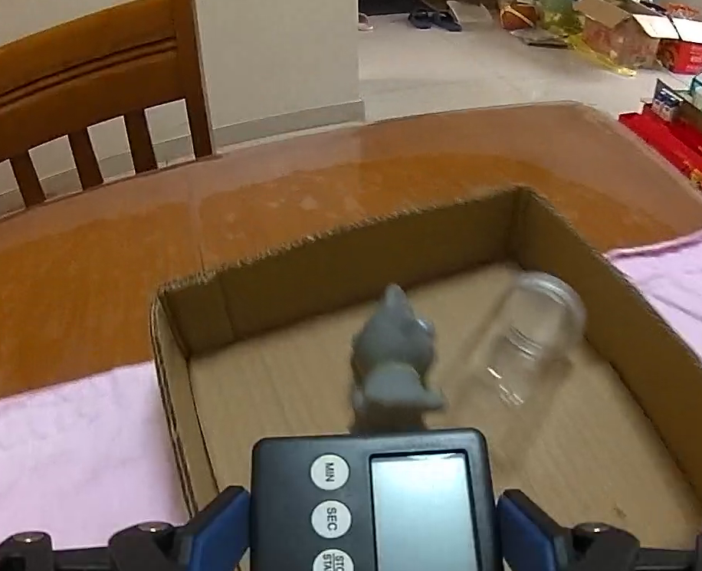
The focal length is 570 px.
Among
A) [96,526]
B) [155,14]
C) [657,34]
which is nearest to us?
[96,526]

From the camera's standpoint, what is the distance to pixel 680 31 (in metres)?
2.671

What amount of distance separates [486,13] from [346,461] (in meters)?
3.780

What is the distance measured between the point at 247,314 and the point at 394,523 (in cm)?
23.4

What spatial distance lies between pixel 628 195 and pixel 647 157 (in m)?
0.100

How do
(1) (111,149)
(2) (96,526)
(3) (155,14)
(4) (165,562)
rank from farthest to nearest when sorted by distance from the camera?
(1) (111,149) > (3) (155,14) > (2) (96,526) > (4) (165,562)

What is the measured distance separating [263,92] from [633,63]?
209.0cm

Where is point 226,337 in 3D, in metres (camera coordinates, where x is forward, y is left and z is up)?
(0.353, 0.078, -0.032)

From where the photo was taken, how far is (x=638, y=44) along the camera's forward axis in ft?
8.818

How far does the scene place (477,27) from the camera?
10.390 ft

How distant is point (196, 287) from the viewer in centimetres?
32.0

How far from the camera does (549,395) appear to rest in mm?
316

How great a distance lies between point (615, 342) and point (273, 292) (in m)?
0.209

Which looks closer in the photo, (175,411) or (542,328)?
(175,411)

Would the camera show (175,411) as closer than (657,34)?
Yes

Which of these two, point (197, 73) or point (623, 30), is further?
point (623, 30)

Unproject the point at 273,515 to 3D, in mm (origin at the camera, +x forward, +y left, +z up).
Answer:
(136, 20, -58)

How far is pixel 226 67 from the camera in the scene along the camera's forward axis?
194.5 cm

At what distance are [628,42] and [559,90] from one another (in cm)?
68.6

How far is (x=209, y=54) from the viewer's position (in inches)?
74.35

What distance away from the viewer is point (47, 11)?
1554 mm

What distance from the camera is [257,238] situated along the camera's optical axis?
0.457m

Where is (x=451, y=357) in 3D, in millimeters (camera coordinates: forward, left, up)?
(342, -61, -43)
